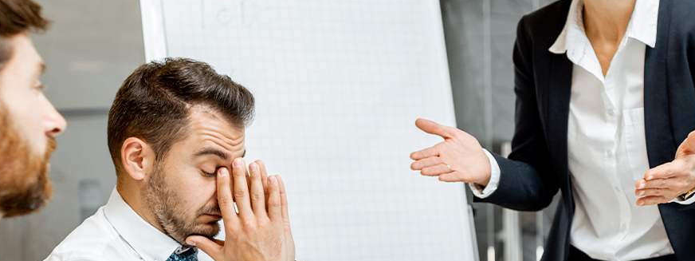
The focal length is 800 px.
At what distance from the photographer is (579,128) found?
5.43ft

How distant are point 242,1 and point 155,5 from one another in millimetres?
216

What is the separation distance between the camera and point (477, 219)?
3.34 m

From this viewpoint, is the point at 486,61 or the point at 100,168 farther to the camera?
the point at 486,61

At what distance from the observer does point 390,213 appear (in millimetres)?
2153

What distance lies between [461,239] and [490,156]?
556 millimetres

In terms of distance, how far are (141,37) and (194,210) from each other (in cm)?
136

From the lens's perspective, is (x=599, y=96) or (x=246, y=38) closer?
(x=599, y=96)

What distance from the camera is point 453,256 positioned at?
2160mm

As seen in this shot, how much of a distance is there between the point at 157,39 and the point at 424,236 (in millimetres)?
849

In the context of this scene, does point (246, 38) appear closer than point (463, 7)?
Yes

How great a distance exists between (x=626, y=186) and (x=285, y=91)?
3.01 feet

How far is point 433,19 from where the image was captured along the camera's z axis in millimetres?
2281

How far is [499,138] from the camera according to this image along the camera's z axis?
3343 millimetres

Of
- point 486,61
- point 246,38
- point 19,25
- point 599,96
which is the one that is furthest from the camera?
point 486,61

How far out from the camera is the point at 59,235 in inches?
103

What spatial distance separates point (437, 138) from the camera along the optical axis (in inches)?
89.3

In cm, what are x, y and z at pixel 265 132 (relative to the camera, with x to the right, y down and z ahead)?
(-20, 1, 208)

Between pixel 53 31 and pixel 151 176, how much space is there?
1341 mm

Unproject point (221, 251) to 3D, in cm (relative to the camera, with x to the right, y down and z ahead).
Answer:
(-21, 21, 141)

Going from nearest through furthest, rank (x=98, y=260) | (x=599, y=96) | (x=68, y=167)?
(x=98, y=260) < (x=599, y=96) < (x=68, y=167)

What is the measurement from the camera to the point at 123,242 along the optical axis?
145 cm

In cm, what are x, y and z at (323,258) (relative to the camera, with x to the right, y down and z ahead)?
(-6, 33, 209)
